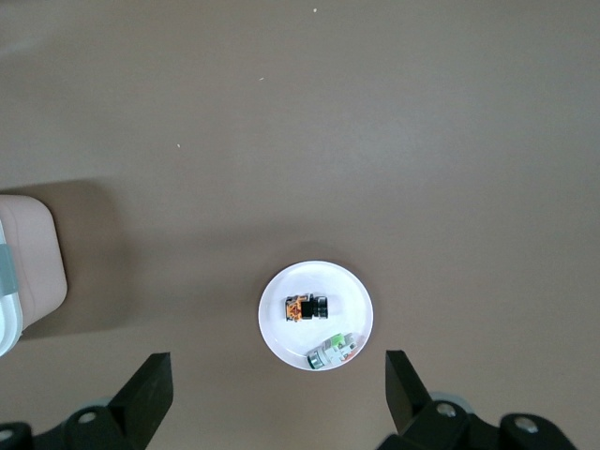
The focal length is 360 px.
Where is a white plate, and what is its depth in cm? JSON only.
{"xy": [291, 339], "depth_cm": 60.2}
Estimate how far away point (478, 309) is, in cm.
58.9
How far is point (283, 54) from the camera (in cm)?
55.0
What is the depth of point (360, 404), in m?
0.62
